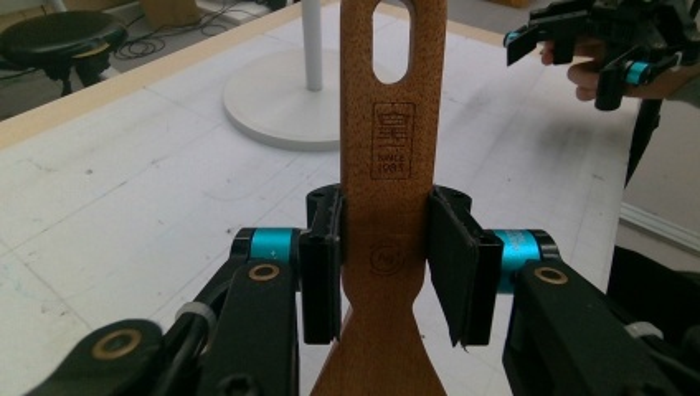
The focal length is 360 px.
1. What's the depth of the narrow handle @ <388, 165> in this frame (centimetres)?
Approx. 9.6 centimetres
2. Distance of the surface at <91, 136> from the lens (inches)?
Approx. 14.1 inches
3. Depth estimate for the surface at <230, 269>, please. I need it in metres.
Approx. 0.078 metres
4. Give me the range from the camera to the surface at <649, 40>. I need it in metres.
Approx. 0.281 metres
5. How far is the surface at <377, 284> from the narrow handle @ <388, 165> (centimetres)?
Approx. 3.4 centimetres
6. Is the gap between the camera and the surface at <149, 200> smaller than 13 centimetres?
Nope
